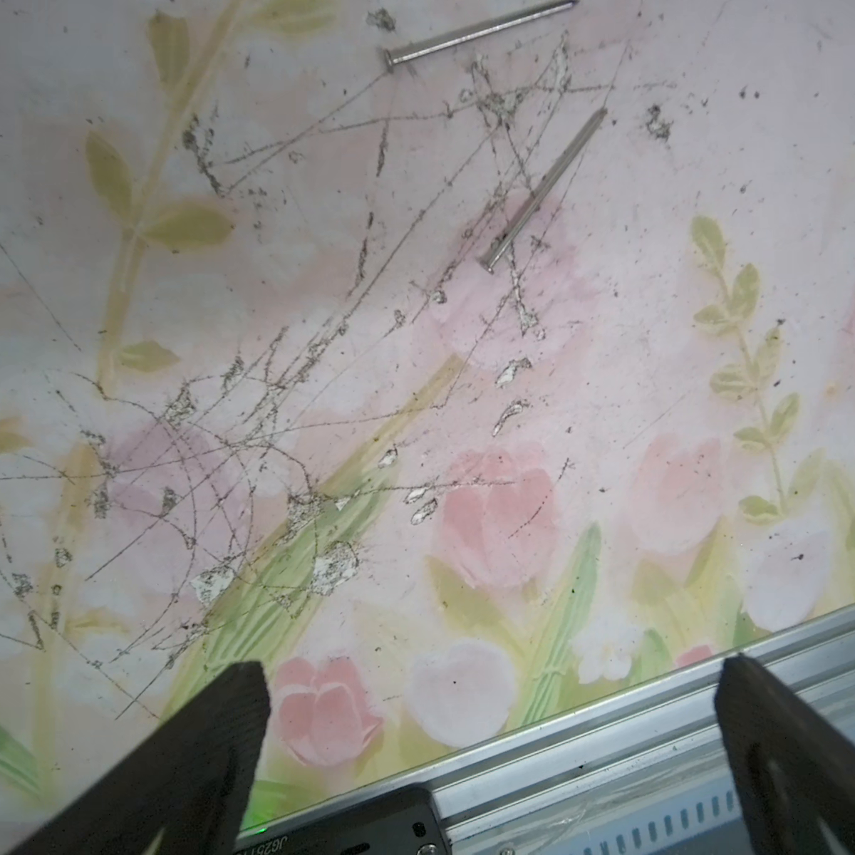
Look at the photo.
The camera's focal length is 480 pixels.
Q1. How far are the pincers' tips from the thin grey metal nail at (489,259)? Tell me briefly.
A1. The gap is 0.151 metres.

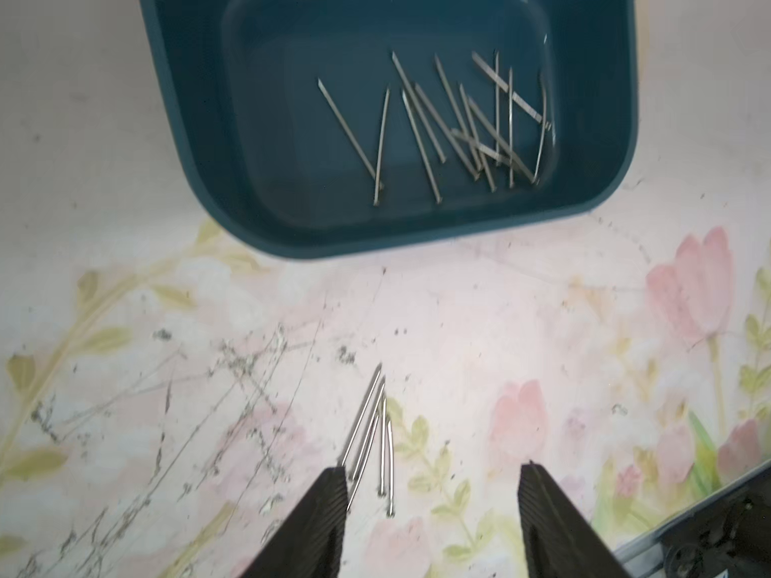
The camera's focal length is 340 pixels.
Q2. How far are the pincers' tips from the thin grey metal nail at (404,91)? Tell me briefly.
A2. The gap is 0.221 metres.

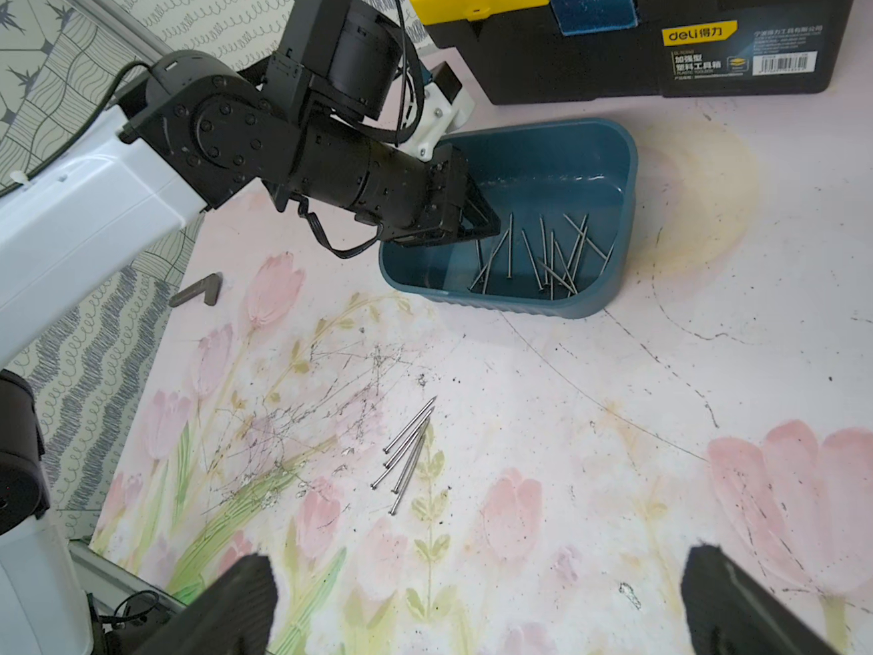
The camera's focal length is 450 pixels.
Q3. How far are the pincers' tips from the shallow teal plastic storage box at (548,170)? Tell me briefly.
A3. The gap is 0.415 metres.

